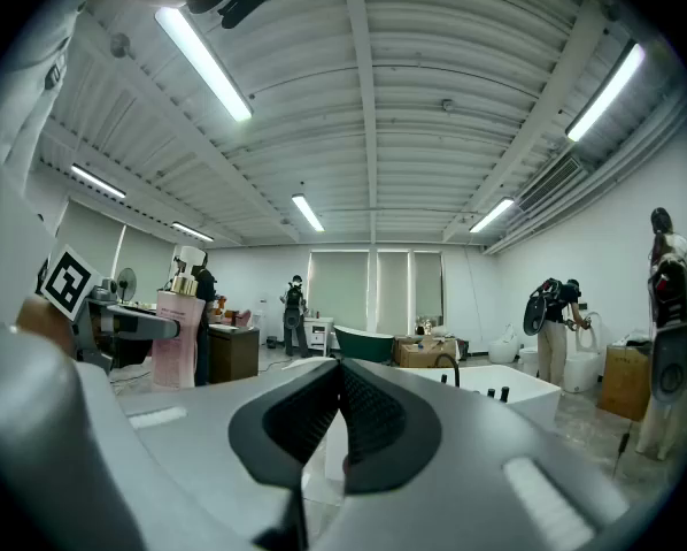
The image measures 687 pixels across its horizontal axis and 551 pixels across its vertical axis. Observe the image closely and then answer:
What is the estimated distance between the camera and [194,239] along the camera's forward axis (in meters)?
4.467

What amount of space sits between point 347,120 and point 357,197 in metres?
1.319

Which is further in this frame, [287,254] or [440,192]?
[287,254]

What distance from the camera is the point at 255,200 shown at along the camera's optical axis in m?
2.429

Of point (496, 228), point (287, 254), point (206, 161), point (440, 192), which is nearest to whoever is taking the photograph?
point (206, 161)

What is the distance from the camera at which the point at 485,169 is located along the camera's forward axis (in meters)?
1.643

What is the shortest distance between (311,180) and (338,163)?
18.85 inches

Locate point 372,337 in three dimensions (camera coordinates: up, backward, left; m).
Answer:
(-1.175, -3.155, -0.555)

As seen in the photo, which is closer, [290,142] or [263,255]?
[290,142]

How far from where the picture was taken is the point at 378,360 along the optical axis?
124.10 inches

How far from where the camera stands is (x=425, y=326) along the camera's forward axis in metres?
3.638

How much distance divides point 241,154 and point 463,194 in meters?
3.161

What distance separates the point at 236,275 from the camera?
4.525 metres

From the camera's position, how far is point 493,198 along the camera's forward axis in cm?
211.5

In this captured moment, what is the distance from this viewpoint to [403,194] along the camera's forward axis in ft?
8.111

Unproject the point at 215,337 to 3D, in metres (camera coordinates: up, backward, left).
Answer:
(-0.626, -1.448, 1.281)

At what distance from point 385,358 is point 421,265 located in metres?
2.239

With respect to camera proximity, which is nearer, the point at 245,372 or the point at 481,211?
the point at 245,372

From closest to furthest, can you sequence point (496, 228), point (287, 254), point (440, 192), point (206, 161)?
point (206, 161), point (440, 192), point (496, 228), point (287, 254)

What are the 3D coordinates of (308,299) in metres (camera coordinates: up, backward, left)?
(-0.592, -4.172, 0.859)

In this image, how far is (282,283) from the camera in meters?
4.220

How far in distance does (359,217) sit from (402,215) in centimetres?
83.2

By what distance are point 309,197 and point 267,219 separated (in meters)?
1.346
